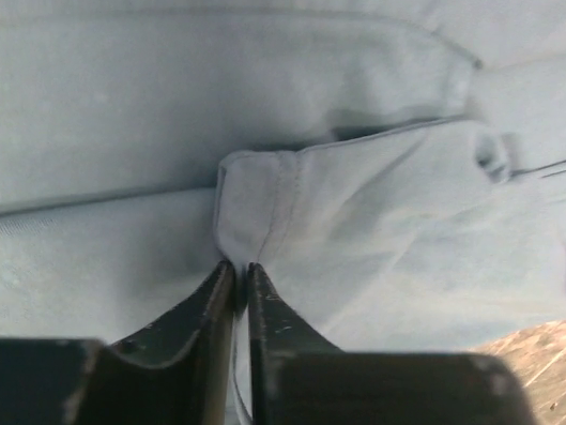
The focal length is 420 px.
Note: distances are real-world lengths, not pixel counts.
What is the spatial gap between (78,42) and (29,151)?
1.38 inches

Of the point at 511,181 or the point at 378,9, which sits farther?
the point at 511,181

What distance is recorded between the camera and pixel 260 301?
104 millimetres

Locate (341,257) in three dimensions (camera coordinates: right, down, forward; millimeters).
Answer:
(23, 18, 170)

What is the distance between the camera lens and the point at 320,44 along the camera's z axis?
0.133m

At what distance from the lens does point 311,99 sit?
14.2 cm

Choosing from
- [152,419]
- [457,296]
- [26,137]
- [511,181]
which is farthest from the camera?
[457,296]

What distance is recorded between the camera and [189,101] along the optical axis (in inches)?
5.03

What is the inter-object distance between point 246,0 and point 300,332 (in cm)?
9.3

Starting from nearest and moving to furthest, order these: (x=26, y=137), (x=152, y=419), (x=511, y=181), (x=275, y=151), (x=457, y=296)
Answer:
(x=152, y=419)
(x=26, y=137)
(x=275, y=151)
(x=511, y=181)
(x=457, y=296)

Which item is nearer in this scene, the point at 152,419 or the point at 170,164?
the point at 152,419

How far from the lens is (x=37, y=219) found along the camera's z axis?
126mm

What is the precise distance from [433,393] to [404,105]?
0.138m

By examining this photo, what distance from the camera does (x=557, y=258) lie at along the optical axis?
216 mm

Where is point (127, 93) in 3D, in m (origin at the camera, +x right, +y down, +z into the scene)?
(-0.046, -0.035, 0.121)

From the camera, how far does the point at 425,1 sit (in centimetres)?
13.9

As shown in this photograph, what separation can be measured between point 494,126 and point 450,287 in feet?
0.246

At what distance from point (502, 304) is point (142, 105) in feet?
0.675

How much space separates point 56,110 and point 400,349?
0.204m

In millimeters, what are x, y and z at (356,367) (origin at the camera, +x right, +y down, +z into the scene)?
(6, 12, 33)

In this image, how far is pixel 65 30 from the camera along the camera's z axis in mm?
107

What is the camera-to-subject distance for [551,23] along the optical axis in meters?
0.161

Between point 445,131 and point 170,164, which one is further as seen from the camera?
point 445,131
